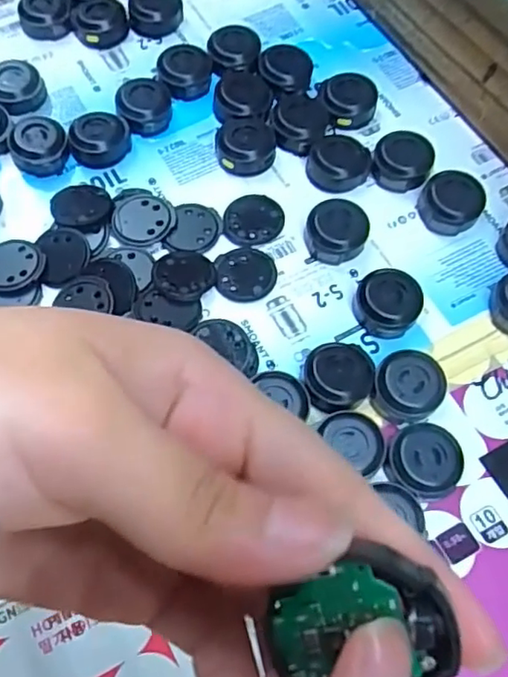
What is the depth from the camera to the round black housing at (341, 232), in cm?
28.6
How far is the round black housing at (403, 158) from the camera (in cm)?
30.1
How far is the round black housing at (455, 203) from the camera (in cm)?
29.2
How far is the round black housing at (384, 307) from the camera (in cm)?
27.0
